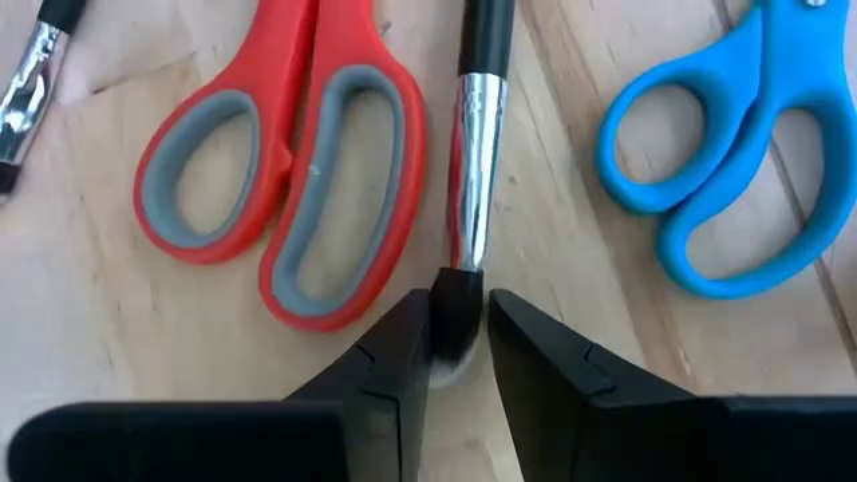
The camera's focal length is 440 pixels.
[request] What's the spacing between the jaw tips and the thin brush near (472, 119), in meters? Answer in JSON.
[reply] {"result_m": 0.047}
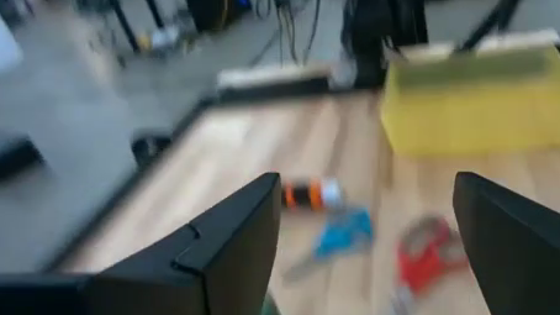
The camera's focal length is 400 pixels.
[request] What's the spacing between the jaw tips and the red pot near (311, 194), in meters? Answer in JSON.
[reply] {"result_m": 0.398}
